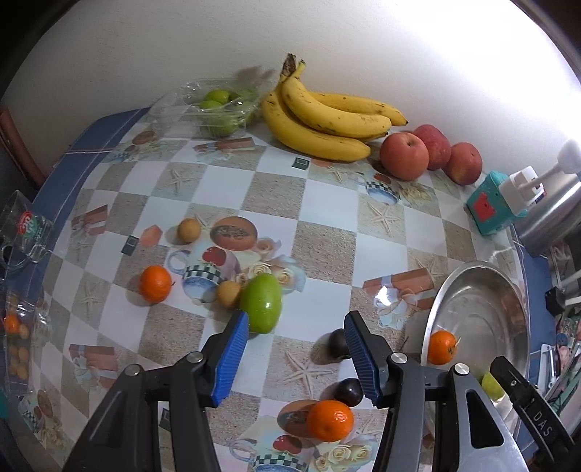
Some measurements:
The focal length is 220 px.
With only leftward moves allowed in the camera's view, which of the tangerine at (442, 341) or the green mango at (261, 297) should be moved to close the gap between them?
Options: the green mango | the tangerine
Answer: the tangerine
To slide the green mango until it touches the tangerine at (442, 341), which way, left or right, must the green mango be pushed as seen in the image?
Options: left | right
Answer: right
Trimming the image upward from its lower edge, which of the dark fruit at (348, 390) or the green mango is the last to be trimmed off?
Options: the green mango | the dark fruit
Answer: the green mango
